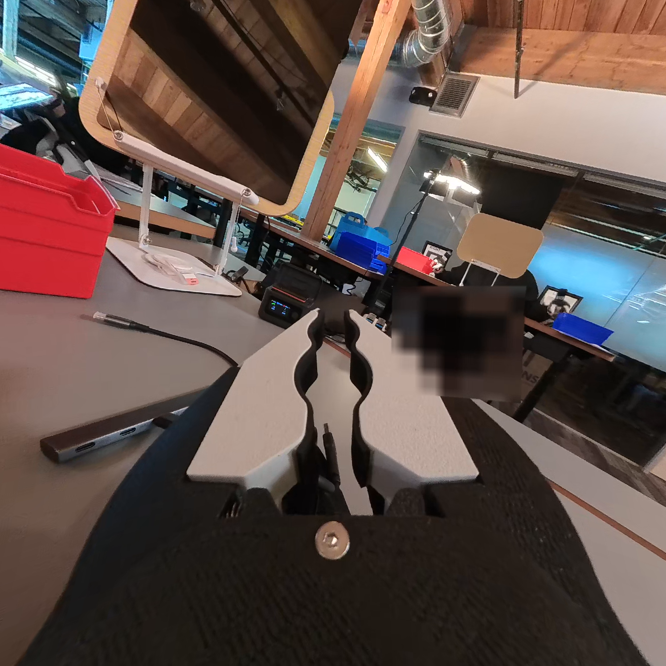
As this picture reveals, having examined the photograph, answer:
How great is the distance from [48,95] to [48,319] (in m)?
0.583

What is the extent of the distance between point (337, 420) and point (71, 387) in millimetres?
211

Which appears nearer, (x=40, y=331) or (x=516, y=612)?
(x=516, y=612)

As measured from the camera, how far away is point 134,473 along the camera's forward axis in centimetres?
6.5

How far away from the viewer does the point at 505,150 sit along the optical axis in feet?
10.604

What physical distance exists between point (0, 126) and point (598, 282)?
4.132 m

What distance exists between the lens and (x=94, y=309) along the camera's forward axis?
0.993ft

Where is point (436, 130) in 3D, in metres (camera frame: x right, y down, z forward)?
(1.243, -2.433, 3.555)

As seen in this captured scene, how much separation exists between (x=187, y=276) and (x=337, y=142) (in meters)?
2.890

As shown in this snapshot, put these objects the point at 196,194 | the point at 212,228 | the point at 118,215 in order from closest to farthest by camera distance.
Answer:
the point at 118,215
the point at 212,228
the point at 196,194

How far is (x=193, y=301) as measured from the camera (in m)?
0.425

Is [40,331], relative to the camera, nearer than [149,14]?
Yes

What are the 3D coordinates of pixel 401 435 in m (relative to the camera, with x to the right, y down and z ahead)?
(0.017, 0.026, 0.073)

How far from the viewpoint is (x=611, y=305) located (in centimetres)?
292.0

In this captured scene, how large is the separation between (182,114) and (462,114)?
406.1 cm

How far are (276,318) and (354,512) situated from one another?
318mm

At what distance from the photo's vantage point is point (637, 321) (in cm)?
283.9

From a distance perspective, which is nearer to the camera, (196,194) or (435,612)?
(435,612)

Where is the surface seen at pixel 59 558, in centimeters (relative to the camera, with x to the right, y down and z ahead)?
(-11.4, 9.4, 12.1)

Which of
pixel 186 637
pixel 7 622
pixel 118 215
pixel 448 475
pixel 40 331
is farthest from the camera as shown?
pixel 118 215

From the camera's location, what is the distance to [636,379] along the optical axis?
288.5cm

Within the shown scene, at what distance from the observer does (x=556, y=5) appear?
8.728 ft

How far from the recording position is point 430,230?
3.757m
